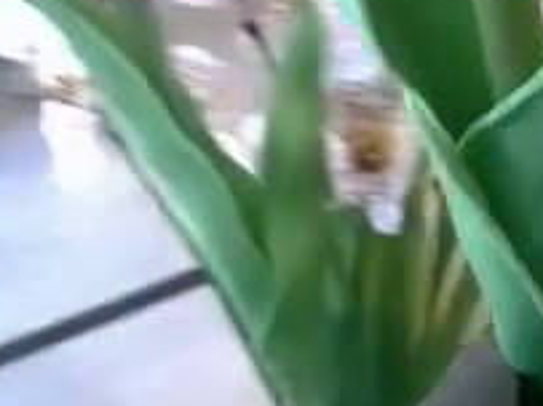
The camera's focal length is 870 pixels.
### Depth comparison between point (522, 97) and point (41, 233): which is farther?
point (41, 233)

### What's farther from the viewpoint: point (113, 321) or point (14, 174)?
point (14, 174)

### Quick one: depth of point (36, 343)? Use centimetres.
roughly 198 cm

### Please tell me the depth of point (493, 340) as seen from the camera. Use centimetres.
roughly 10 cm

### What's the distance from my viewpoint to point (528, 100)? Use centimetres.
roughly 9 cm

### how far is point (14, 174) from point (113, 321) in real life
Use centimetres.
roughly 79 cm

